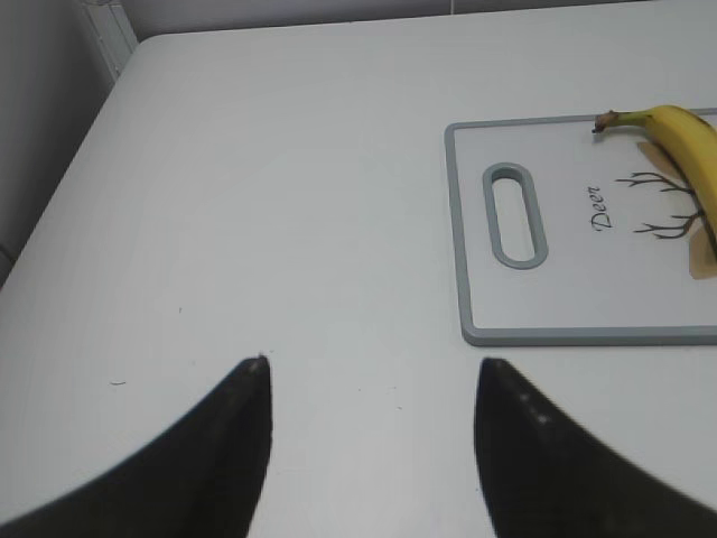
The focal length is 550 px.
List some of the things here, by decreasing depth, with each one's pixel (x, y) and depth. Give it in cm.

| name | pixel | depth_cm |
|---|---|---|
| yellow banana | [687, 138] | 42.6 |
| white cutting board | [601, 281] | 38.9 |

